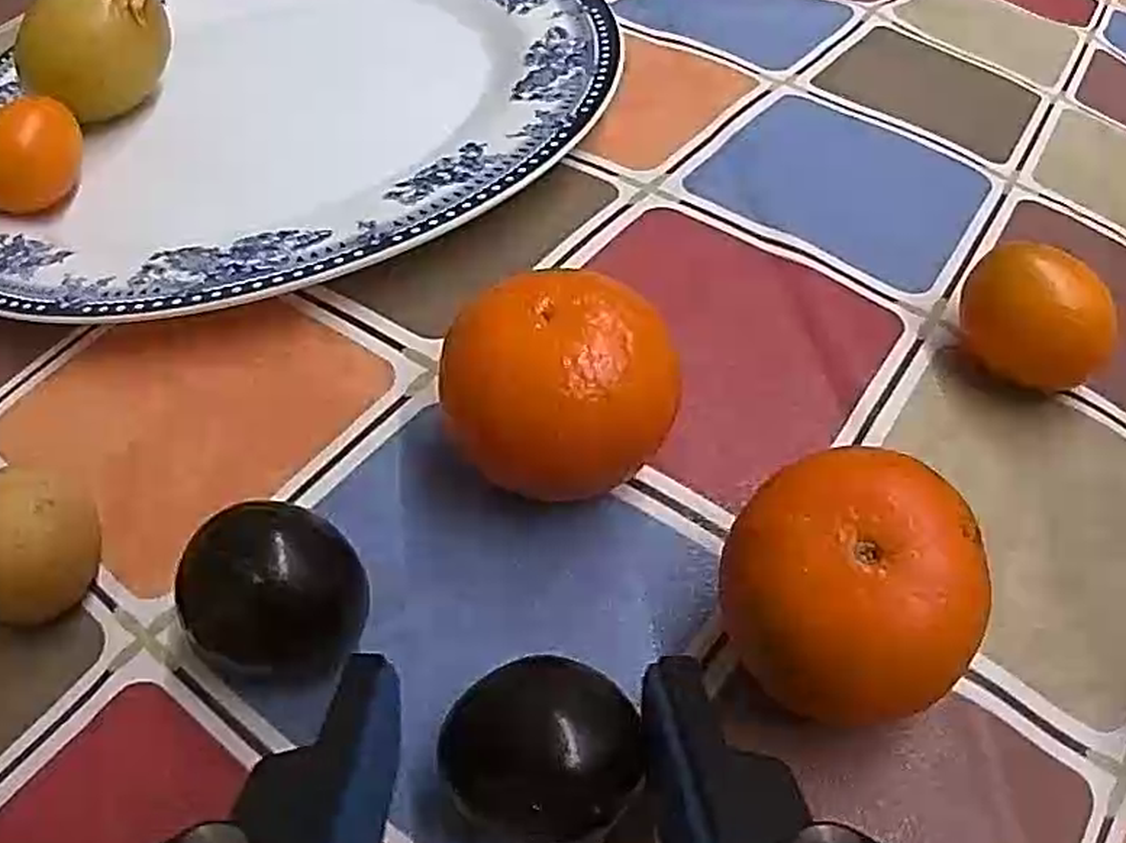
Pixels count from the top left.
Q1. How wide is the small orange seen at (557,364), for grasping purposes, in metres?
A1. 0.038

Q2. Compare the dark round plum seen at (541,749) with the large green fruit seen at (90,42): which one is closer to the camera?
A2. dark round plum

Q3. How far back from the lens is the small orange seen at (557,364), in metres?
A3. 0.133

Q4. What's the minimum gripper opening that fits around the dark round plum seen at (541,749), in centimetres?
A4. 2.6

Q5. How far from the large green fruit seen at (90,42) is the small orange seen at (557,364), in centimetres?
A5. 17.8

